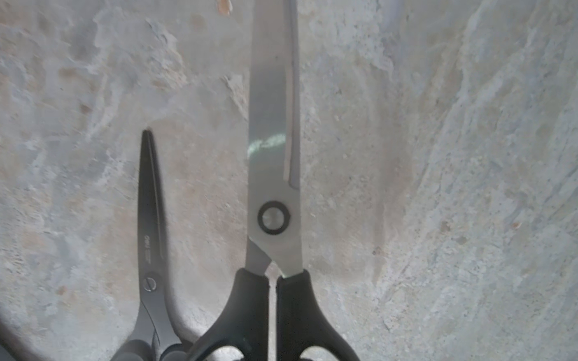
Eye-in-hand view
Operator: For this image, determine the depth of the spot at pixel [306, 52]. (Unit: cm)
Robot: 15.8 cm
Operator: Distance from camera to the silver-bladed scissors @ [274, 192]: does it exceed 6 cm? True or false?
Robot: true
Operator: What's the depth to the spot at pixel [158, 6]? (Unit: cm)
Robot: 14.8 cm
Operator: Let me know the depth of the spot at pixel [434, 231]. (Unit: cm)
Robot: 16.8 cm
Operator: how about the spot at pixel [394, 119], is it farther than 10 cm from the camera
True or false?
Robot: true
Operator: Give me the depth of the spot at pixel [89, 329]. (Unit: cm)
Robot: 14.4 cm
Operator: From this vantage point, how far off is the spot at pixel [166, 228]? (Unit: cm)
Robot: 14.9 cm
